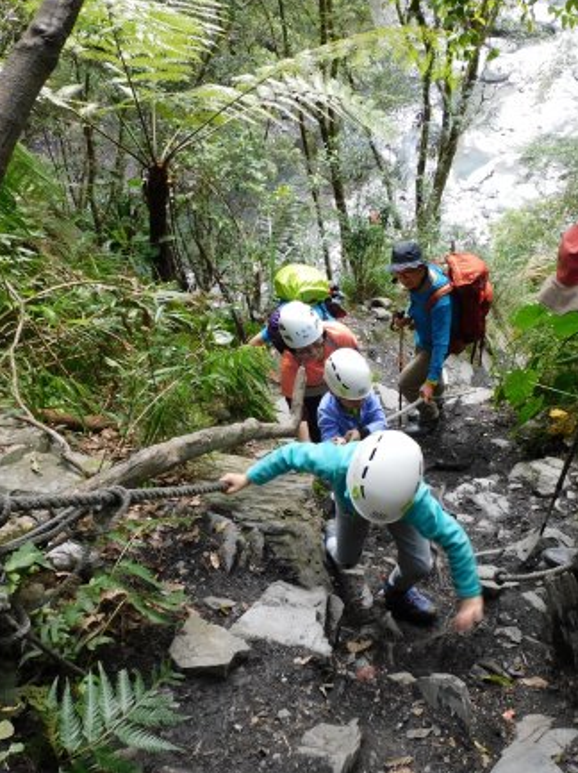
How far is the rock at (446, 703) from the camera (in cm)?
237.7
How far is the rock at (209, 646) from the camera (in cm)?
212.7
